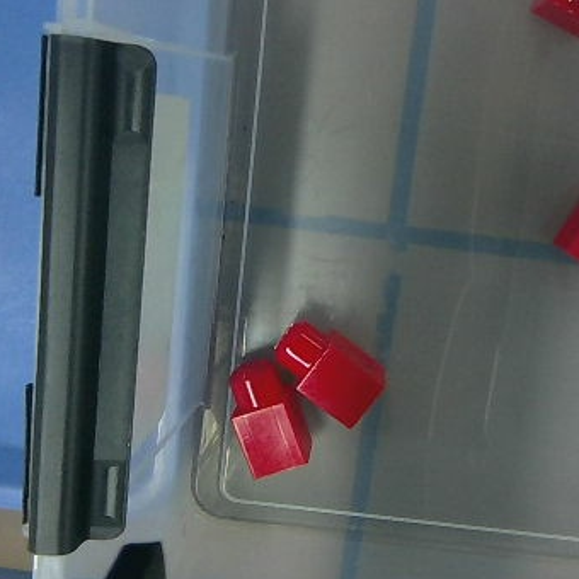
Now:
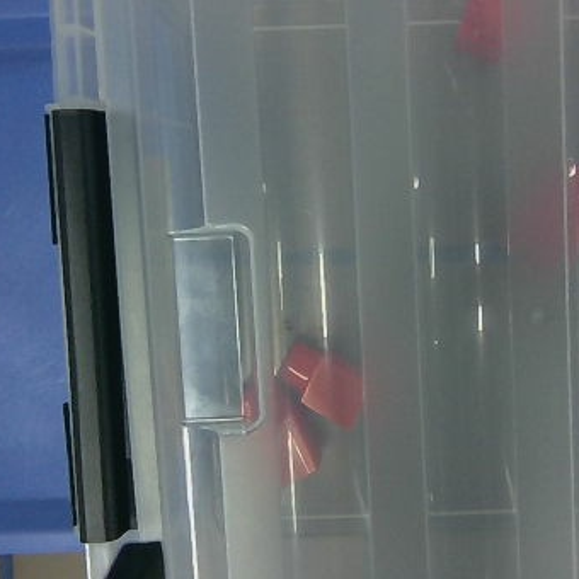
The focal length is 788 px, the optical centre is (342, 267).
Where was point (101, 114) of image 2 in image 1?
[111, 47]
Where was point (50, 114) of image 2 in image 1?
[49, 37]
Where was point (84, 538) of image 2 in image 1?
[33, 547]
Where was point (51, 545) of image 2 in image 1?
[1, 500]
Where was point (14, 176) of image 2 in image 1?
[4, 83]
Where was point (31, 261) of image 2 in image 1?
[14, 184]
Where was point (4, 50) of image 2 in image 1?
out of view
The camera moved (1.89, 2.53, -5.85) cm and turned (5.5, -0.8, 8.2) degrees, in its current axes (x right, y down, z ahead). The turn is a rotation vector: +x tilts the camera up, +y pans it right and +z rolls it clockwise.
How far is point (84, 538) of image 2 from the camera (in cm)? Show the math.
In image 1: (33, 547)
Lens distortion: small
With the camera's turn undone = (33, 547) rotated by (-5.5, 0.8, -8.2) degrees = (83, 676)
Disparity in y = 676 − 538 = 138 px
Pixels from centre = 676 − 267 = 409 px
Depth = (focal length × move down − pixels from centre × move ahead) ÷ disparity = (788 × 2.53 − 409 × (-5.85)) ÷ 138 = (1993.64 − (-2392.65)) ÷ 138 = 4386.29 ÷ 138 = 31.8 cm
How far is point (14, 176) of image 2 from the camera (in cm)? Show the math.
In image 1: (4, 83)
Lens distortion: small
With the camera's turn undone = (4, 83) rotated by (-5.5, 0.8, -8.2) degrees = (5, 210)
Disparity in y = 210 − 176 = 34 px
Pixels from centre = 210 − 267 = -57 px
Depth = (focal length × move down − pixels from centre × move ahead) ÷ disparity = (788 × 2.53 − (-57) × (-5.85)) ÷ 34 = (1993.64 − 333.45) ÷ 34 = 1660.19 ÷ 34 = 48.8 cm
